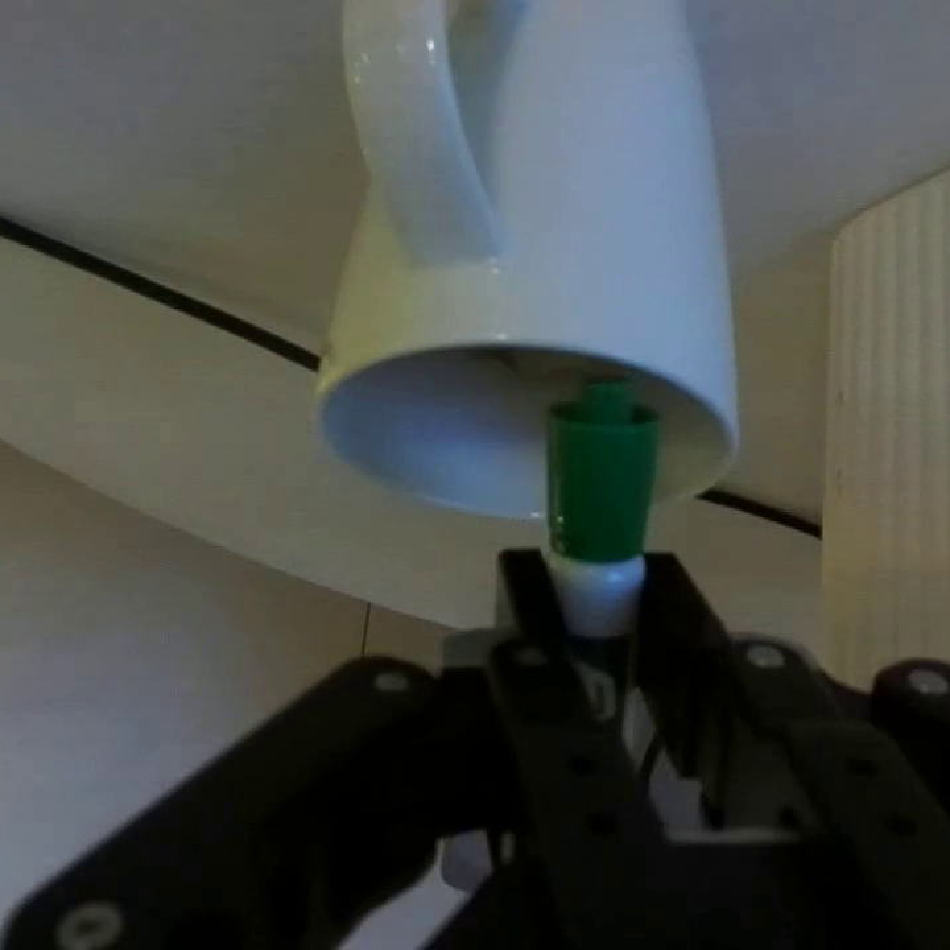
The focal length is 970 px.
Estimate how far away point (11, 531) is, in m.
1.552
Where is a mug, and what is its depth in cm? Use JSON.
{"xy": [533, 272], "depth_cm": 16.3}
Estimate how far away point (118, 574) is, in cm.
161.1
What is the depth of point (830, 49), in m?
0.226
